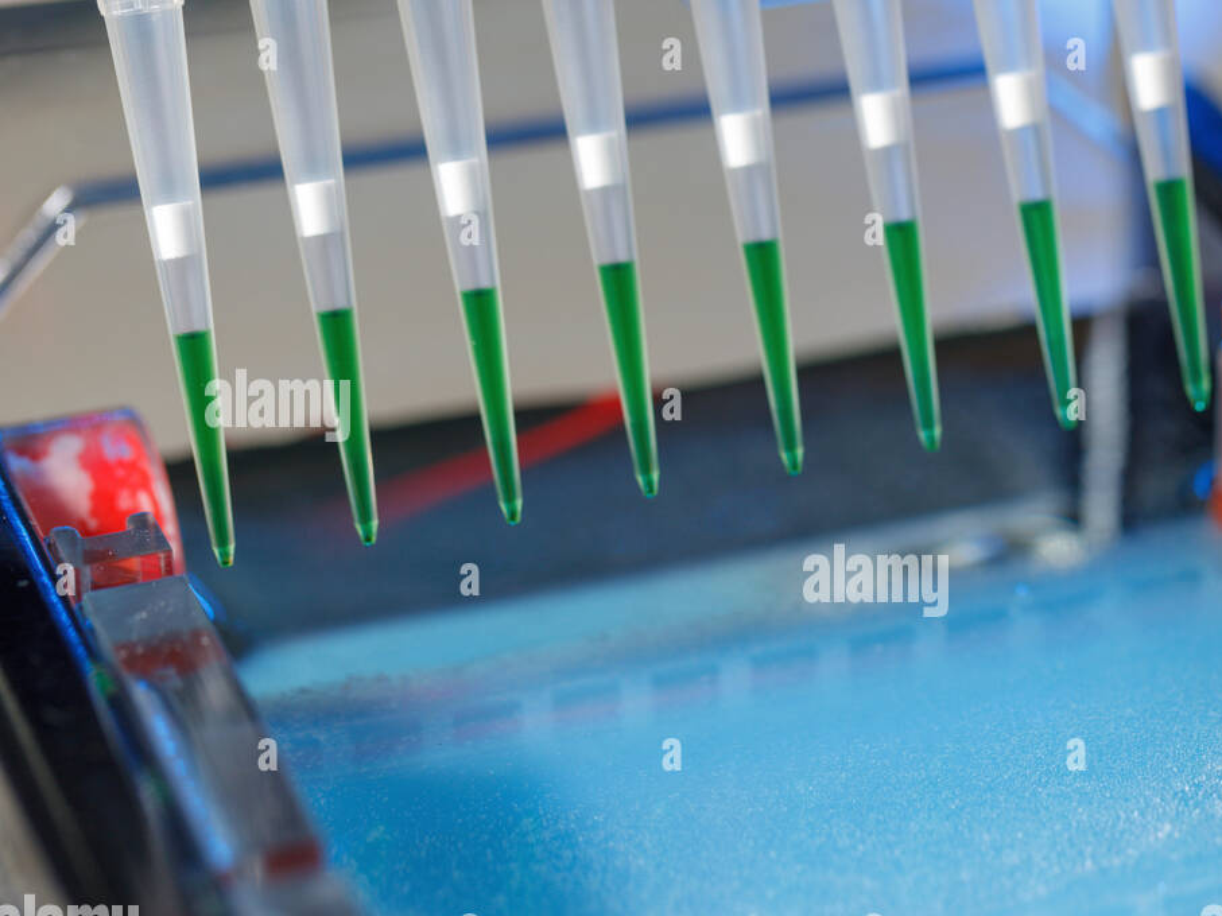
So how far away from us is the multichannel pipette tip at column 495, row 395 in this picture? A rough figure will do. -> 20 cm.
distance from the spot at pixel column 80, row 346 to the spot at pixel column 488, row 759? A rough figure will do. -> 8 cm.
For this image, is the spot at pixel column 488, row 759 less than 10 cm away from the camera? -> No.
